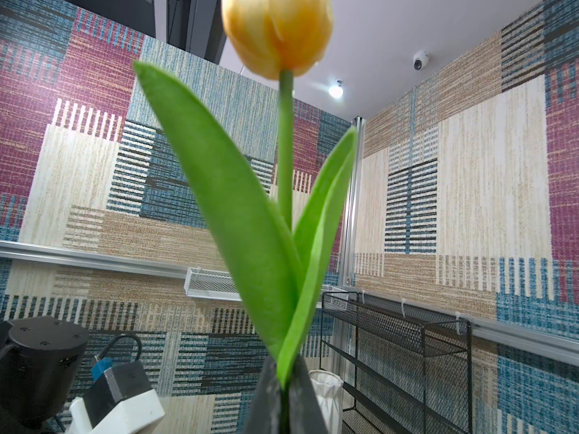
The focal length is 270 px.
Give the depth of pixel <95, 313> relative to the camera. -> Close to 592 mm.
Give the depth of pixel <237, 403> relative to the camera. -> Close to 710 mm.
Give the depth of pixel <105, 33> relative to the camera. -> Close to 643 mm.
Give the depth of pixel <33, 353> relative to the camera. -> Close to 202 mm.
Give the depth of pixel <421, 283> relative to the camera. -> Close to 643 mm.
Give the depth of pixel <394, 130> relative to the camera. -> Close to 796 mm.
